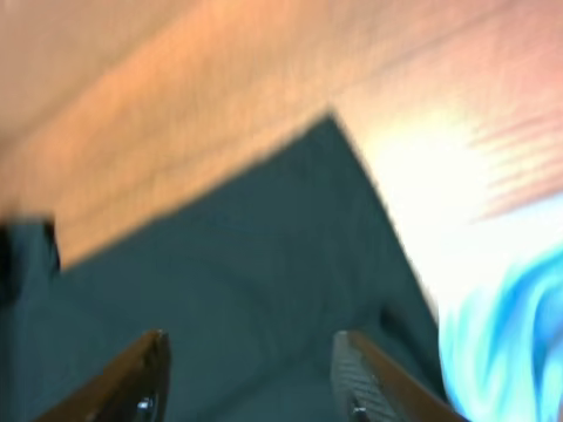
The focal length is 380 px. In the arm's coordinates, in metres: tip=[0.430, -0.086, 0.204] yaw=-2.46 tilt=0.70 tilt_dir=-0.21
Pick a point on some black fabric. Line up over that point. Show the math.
Black fabric: at (270, 269)
Going straight down, the gripper lands at: (384, 282)
Gap right in the picture ~ -0.095 m
Gap up in the picture ~ 0.007 m
Picture right, in the arm's axes = (cos(yaw), sin(yaw)) = (cos(-2.46), sin(-2.46)) = (-0.777, -0.630)
Picture up, in the arm's axes = (-sin(yaw), cos(yaw)) = (0.630, -0.777)
Move = gap right * picture right + gap up * picture up = -0.095 * (-0.777, -0.630) + 0.007 * (0.630, -0.777) = (0.078, 0.054) m
Goal = tip + move = (0.430, -0.086) + (0.078, 0.054) = (0.508, -0.032) m
Distance to move = sqrt(0.078**2 + 0.054**2) = 0.095 m
Already lined up (within 0.02 m)? 0.095 >= 0.02, so no
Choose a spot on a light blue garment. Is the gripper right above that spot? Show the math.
Light blue garment: at (533, 318)
Going straight down, the gripper lands at: (384, 282)
Gap right in the picture ~ 0.088 m
Gap up in the picture ~ -0.016 m
Picture right, in the arm's axes = (cos(yaw), sin(yaw)) = (cos(-2.46), sin(-2.46)) = (-0.777, -0.630)
Picture up, in the arm's axes = (-sin(yaw), cos(yaw)) = (0.630, -0.777)
Move = gap right * picture right + gap up * picture up = 0.088 * (-0.777, -0.630) + (-0.016) * (0.630, -0.777) = (-0.078, -0.043) m
Goal = tip + move = (0.430, -0.086) + (-0.078, -0.043) = (0.352, -0.129) m
Distance to move = sqrt((-0.078)**2 + (-0.043)**2) = 0.089 m
Lined up (within 0.02 m)? 0.089 >= 0.02, so no
